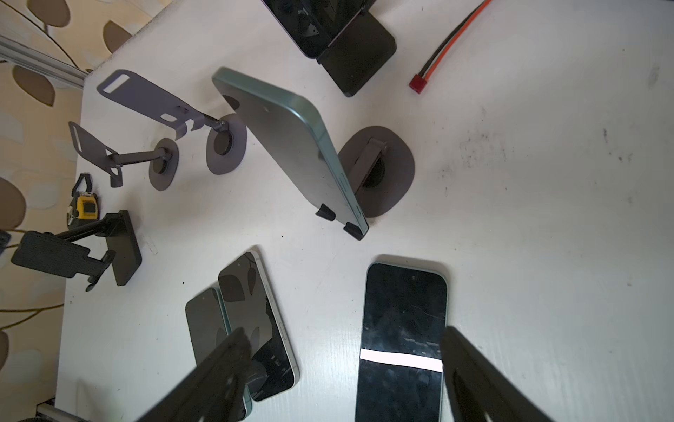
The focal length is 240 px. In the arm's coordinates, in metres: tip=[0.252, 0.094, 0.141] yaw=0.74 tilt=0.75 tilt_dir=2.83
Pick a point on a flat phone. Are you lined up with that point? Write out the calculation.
Flat phone: at (404, 311)
Going straight down, the gripper lands at: (402, 290)
Offset right in the picture ~ 0.001 m
Offset up in the picture ~ -0.017 m
Picture right, in the arm's axes = (cos(yaw), sin(yaw)) = (cos(0.74), sin(0.74)) = (0.738, 0.674)
Picture up, in the arm's axes = (-sin(yaw), cos(yaw)) = (-0.674, 0.738)
Move = offset right * picture right + offset up * picture up = 0.001 * (0.738, 0.674) + (-0.017) * (-0.674, 0.738) = (0.012, -0.012) m
New position = tip + move = (0.252, 0.094) + (0.012, -0.012) = (0.264, 0.082) m
Length of the move = sqrt(0.012**2 + (-0.012)**2) = 0.017 m
Lined up (within 0.02 m)? 0.017 < 0.02, so yes
